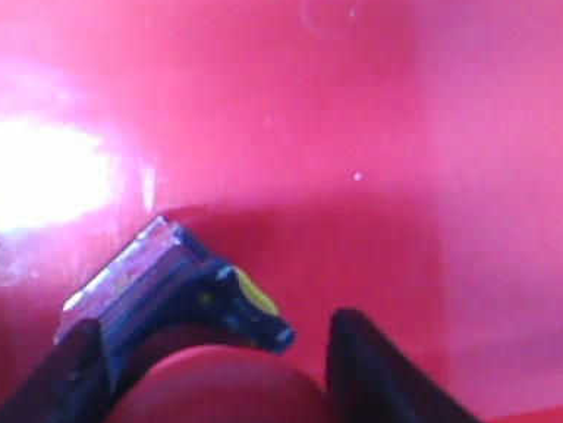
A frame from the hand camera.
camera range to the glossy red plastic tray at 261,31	17.3 centimetres.
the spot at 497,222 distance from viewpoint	18.9 centimetres.
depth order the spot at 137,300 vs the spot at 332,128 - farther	The spot at 332,128.
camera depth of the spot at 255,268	17.9 centimetres.
